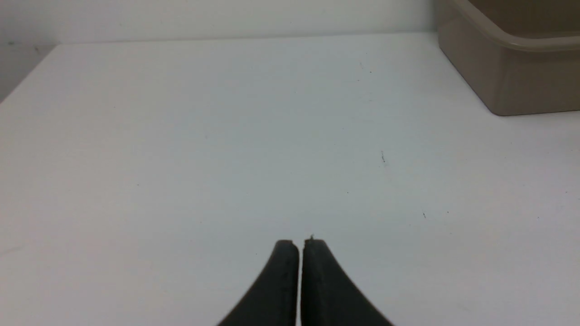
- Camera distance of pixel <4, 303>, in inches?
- 10.5 inches
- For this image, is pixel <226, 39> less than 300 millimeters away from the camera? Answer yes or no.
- no
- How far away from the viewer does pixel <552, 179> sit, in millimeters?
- 331 millimeters
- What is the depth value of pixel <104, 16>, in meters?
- 0.559 meters
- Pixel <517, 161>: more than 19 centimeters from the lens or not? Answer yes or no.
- yes
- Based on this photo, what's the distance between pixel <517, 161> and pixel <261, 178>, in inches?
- 8.5 inches
